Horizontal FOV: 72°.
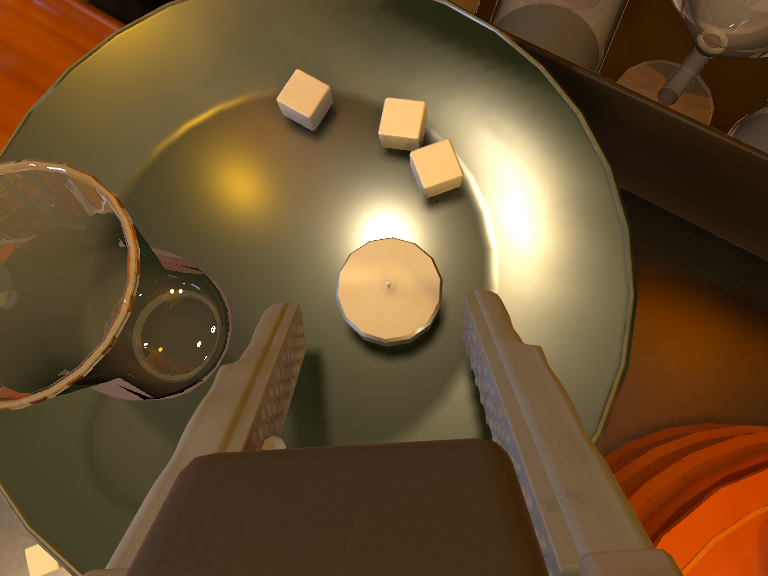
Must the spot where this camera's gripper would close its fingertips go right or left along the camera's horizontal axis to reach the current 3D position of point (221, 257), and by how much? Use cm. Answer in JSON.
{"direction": "left", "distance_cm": 6.3}

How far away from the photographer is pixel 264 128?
215 mm

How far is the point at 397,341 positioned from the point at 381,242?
3.5 cm

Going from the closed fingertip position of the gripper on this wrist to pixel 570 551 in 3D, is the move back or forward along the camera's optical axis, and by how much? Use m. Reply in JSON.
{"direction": "back", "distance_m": 0.094}

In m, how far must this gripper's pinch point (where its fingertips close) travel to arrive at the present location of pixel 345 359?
0.031

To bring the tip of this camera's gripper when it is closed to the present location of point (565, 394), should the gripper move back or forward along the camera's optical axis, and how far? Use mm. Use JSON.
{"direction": "back", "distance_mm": 60}

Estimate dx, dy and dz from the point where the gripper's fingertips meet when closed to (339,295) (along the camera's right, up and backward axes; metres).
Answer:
(-0.015, 0.008, -0.013)

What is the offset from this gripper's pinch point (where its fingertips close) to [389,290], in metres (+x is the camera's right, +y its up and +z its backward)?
(0.002, 0.010, -0.013)

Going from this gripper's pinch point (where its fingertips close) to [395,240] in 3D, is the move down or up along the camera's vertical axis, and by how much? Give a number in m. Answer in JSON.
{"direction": "up", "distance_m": 0.027}

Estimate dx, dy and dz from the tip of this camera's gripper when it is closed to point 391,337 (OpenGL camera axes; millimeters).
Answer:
(3, -6, -9)

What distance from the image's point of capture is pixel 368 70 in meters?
0.216

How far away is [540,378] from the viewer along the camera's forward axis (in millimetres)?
114

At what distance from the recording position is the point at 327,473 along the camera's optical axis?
46 mm

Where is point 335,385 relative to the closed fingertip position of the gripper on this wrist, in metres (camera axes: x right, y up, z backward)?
(-0.017, -0.025, -0.021)

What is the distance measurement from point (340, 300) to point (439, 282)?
3.5 cm

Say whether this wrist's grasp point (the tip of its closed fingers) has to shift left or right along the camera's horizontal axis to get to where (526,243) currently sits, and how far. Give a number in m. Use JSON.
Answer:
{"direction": "right", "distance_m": 0.053}

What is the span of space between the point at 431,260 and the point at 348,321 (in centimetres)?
3.6

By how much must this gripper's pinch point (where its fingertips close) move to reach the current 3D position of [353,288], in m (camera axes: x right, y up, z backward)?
(-0.010, 0.010, -0.014)

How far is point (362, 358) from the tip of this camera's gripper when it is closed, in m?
0.028

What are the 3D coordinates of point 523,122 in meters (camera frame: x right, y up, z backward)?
(0.054, 0.064, -0.201)
